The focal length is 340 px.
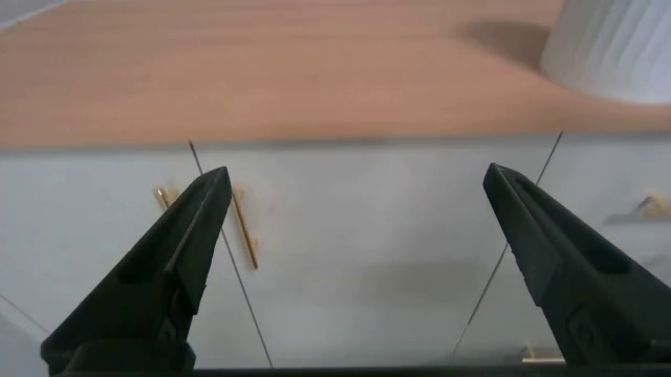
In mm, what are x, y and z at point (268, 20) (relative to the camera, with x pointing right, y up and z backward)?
(-120, 318, -628)

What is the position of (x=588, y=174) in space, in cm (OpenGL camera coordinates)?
(29.4, 1.9, -38.3)

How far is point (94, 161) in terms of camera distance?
34.2 centimetres

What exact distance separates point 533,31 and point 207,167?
0.559m

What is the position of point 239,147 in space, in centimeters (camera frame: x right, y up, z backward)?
(-9.2, 4.3, -33.3)

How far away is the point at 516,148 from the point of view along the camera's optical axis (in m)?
0.345

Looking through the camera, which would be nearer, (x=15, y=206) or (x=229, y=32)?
(x=15, y=206)

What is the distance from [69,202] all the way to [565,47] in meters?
0.576

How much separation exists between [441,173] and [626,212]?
0.922 feet

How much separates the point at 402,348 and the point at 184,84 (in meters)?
0.705

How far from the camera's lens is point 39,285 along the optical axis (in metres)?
0.510

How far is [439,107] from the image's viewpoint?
0.366m

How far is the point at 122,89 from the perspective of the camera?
418mm

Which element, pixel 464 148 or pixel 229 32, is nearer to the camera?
pixel 464 148

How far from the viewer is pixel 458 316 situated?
655 mm

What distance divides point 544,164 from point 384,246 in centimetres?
21.8

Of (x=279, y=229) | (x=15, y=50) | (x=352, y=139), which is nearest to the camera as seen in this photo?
(x=352, y=139)

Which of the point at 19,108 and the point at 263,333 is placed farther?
the point at 263,333

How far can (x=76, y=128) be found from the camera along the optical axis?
352 millimetres

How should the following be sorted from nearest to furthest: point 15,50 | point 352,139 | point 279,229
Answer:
point 352,139, point 279,229, point 15,50

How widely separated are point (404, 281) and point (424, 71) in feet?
1.037

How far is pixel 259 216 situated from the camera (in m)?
0.412

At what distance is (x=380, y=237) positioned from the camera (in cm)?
45.2
